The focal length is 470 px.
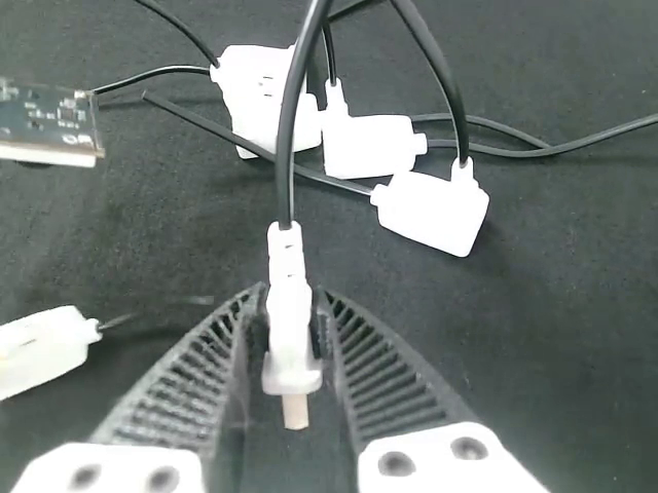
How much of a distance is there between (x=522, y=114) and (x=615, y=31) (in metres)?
0.093

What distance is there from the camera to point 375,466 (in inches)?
2.92

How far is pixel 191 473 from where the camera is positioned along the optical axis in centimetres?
7.2

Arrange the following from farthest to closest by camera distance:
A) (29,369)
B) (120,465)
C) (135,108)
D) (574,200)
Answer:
(135,108) > (574,200) > (29,369) > (120,465)

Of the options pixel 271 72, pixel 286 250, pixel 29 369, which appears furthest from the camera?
pixel 271 72

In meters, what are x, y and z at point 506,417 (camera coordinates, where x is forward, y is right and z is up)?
(0.200, 0.078, -0.076)

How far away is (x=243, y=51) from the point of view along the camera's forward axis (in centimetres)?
28.2

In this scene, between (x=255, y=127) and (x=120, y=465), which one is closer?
(x=120, y=465)

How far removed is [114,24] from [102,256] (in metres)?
0.192

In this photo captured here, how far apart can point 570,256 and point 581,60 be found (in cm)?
13.5

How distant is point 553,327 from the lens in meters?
0.215

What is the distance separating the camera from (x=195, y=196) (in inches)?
10.49

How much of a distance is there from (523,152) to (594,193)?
0.135 ft

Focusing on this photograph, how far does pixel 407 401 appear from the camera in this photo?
0.292 ft

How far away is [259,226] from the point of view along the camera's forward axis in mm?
254

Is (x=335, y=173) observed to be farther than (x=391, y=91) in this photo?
No

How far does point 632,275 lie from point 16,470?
0.977 ft

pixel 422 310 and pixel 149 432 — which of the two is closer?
pixel 149 432

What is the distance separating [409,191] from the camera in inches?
9.08

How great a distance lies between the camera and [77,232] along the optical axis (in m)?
0.263

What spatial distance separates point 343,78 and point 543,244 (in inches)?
6.13

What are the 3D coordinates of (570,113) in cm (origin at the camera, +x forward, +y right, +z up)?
(26.8, 14.1, 7.2)

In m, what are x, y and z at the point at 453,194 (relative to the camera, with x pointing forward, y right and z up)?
(0.219, 0.061, 0.021)
